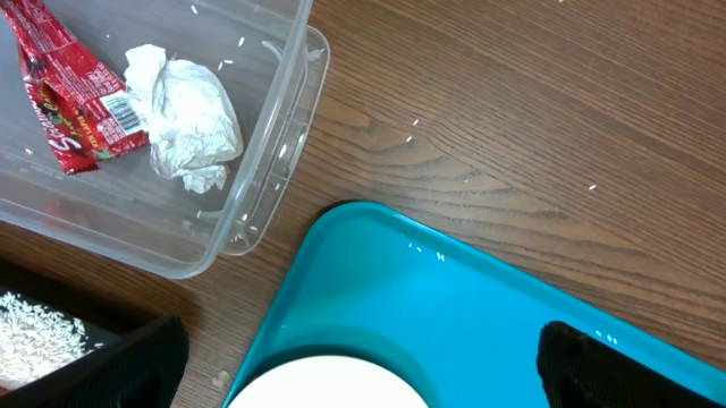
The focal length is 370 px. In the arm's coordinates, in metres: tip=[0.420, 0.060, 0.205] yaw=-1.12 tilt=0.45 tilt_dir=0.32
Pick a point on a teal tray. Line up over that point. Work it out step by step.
Teal tray: at (399, 299)
Spot straight below the gripper: (346, 243)
Offset right in the picture ≈ 0.044 m
Offset up in the picture ≈ -0.047 m
Picture right, in the arm's axes = (cos(yaw), sin(yaw)) = (cos(-1.12), sin(-1.12)) = (0.436, -0.900)
Picture up, in the arm's axes = (-sin(yaw), cos(yaw)) = (0.900, 0.436)
Move = offset right · picture right + offset up · picture up = 0.044 · (0.436, -0.900) + (-0.047) · (0.900, 0.436) = (-0.023, -0.060) m
New position = tip + move = (0.420, 0.060) + (-0.023, -0.060) = (0.397, 0.000) m
Distance to move = √((-0.023)² + (-0.060)²) = 0.064 m
Lined up to begin with (within 0.02 m)? 0.064 ≥ 0.02, so no
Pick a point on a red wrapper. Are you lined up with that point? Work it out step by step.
Red wrapper: at (76, 91)
Spot straight below the gripper: (346, 243)
Offset right in the picture ≈ -0.179 m
Offset up in the picture ≈ 0.105 m
Picture right, in the arm's axes = (cos(yaw), sin(yaw)) = (cos(-1.12), sin(-1.12)) = (0.436, -0.900)
Picture up, in the arm's axes = (-sin(yaw), cos(yaw)) = (0.900, 0.436)
Move = offset right · picture right + offset up · picture up = -0.179 · (0.436, -0.900) + 0.105 · (0.900, 0.436) = (0.016, 0.207) m
New position = tip + move = (0.420, 0.060) + (0.016, 0.207) = (0.436, 0.267) m
Distance to move = √(0.016² + 0.207²) = 0.208 m
Lined up (within 0.02 m)? 0.208 ≥ 0.02, so no
